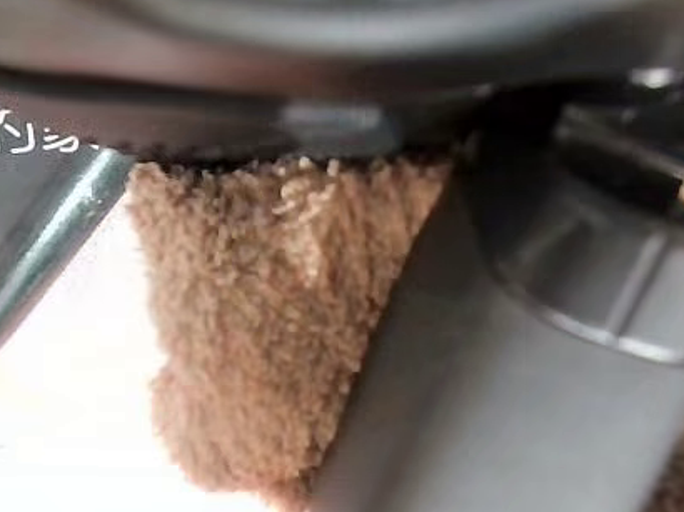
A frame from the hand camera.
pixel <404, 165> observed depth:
73 mm
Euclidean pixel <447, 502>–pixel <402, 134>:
48 mm
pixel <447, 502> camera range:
62 mm
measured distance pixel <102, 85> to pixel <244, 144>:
18 mm
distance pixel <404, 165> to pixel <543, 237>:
25 mm
